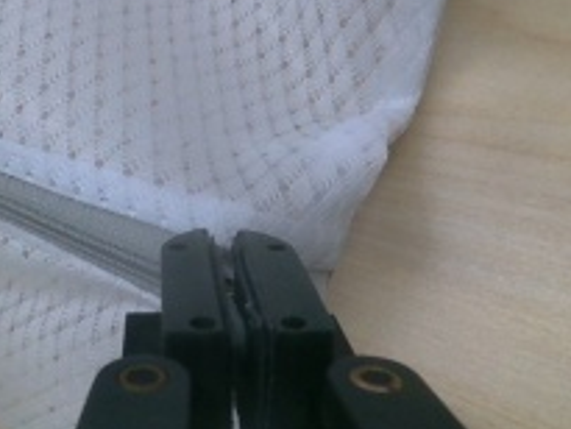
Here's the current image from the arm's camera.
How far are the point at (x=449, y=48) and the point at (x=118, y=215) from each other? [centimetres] About 9.6 cm.
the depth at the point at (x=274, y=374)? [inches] About 3.0 in.
